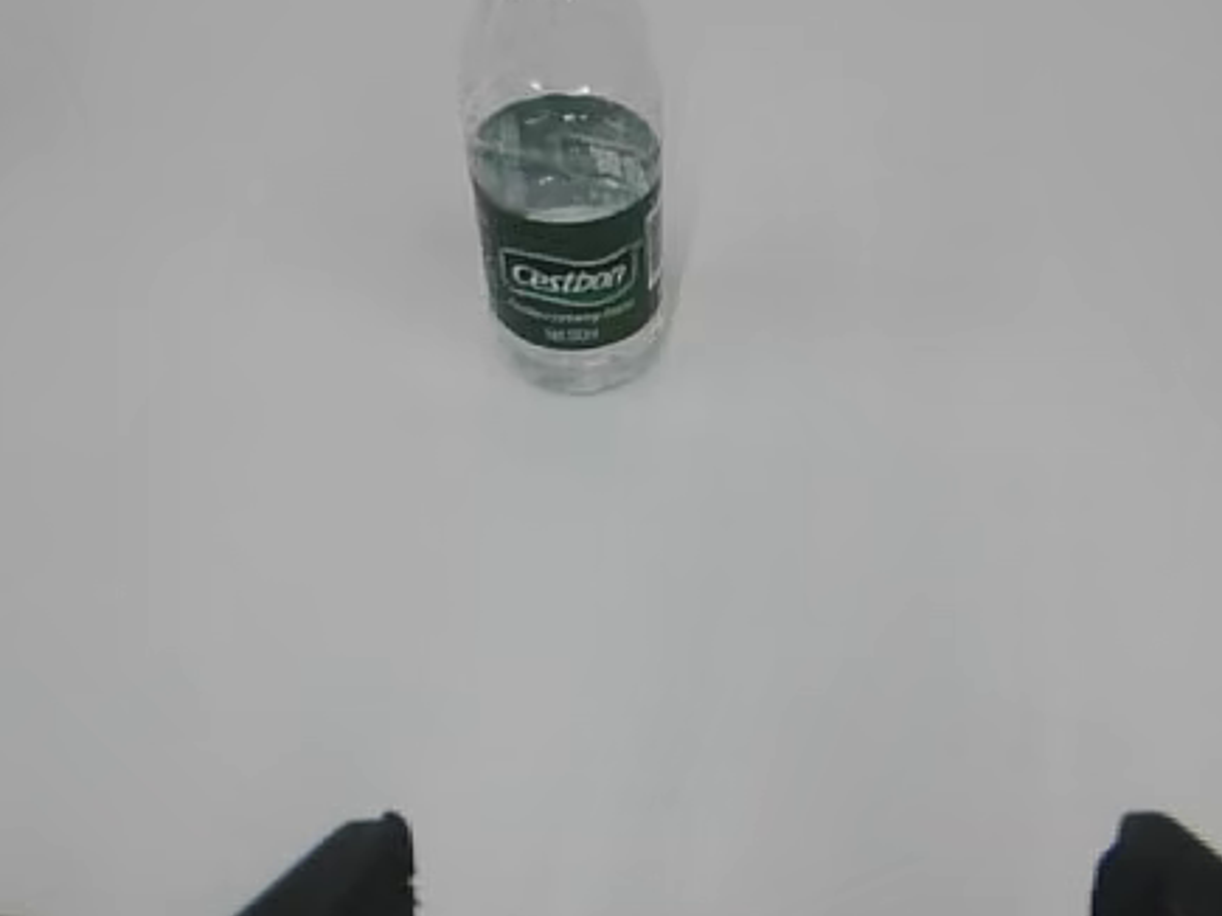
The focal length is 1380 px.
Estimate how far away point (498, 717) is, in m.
0.375
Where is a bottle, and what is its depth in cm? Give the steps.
Pixel: (560, 74)
Edges: (473, 174), (659, 166)
Apparent size = √((659 − 473)² + (174 − 166)²) = 186 px
Real size ≈ 5.1 cm
Depth = focal length × real size ÷ apparent size = 1380 × 5.1 ÷ 186 = 37.8 cm
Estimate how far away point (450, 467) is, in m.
0.425
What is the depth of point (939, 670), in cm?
38.6
